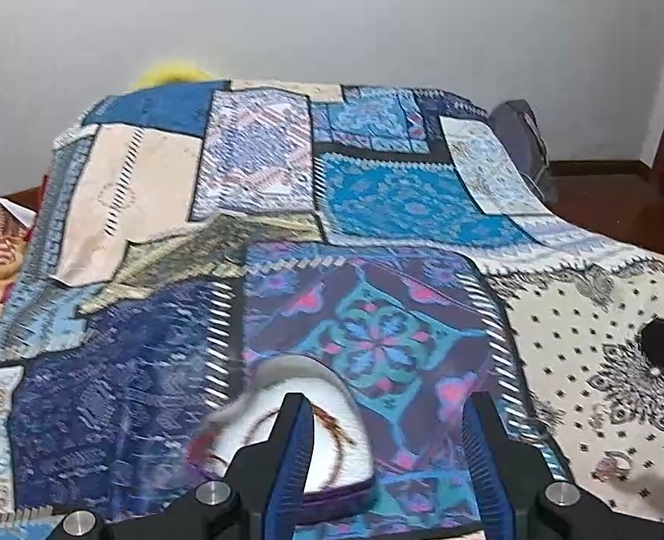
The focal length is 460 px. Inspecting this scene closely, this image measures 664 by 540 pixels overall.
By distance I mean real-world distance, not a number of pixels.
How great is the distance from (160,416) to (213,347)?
0.063 metres

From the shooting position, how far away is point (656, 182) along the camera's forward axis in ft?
5.965

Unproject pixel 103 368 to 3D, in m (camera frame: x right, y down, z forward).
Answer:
(-0.166, 0.068, 0.298)

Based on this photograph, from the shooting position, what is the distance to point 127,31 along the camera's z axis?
3.889 feet

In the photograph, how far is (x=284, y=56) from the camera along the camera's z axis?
1.364 meters

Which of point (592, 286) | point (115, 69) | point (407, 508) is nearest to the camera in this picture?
point (407, 508)

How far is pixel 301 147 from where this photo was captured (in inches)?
27.10

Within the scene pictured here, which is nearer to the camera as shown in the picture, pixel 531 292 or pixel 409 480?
pixel 409 480

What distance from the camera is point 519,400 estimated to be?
29.8cm

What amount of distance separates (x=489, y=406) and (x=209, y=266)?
0.313 metres

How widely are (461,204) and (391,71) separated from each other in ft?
3.346

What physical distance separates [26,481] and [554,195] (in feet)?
5.254

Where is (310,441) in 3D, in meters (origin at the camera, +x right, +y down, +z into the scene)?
(-0.006, 0.043, 0.110)

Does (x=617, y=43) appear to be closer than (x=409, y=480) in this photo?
No

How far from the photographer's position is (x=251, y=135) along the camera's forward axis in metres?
0.697

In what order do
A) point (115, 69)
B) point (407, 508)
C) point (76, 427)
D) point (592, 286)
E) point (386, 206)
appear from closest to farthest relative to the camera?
point (407, 508), point (76, 427), point (592, 286), point (386, 206), point (115, 69)

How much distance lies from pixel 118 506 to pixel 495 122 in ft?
5.470

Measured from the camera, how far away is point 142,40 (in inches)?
47.96

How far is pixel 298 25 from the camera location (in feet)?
4.292

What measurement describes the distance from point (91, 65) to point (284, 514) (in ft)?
5.019

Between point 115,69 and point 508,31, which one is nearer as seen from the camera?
point 115,69

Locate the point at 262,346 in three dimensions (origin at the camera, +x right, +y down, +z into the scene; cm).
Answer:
(-4.9, 5.2, 31.7)

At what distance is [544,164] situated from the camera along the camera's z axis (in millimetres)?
1479
